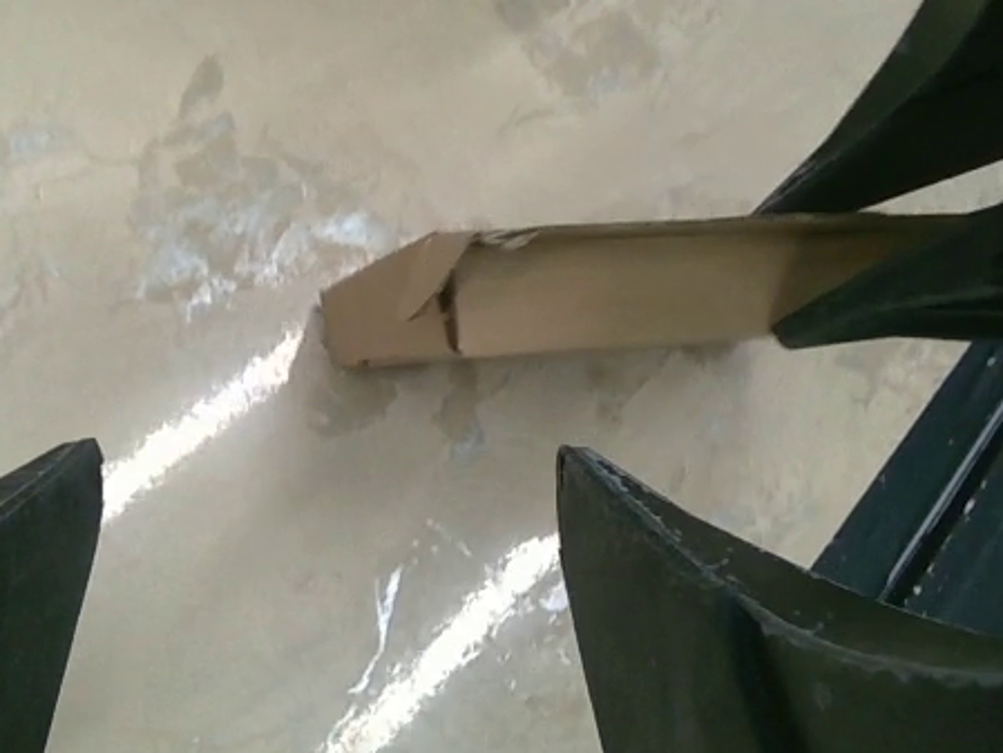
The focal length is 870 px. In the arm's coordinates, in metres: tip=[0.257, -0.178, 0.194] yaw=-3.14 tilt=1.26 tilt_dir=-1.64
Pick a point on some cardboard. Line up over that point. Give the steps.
Cardboard: at (570, 289)
Where the gripper would land: (227, 584)
Offset right in the picture ≈ 0.071 m
Offset up in the picture ≈ 0.060 m
Picture right, in the arm's axes = (cos(yaw), sin(yaw)) = (cos(-3.14), sin(-3.14)) = (-1.000, -0.002)
Picture up, in the arm's axes = (-sin(yaw), cos(yaw)) = (0.002, -1.000)
Move = offset right × picture right + offset up × picture up = 0.071 × (-1.000, -0.002) + 0.060 × (0.002, -1.000) = (-0.071, -0.060) m
Goal = tip + move = (0.257, -0.178) + (-0.071, -0.060) = (0.186, -0.238) m
Distance to move = √((-0.071)² + (-0.060)²) = 0.093 m
Lined up before the move (within 0.02 m)? 0.093 ≥ 0.02, so no
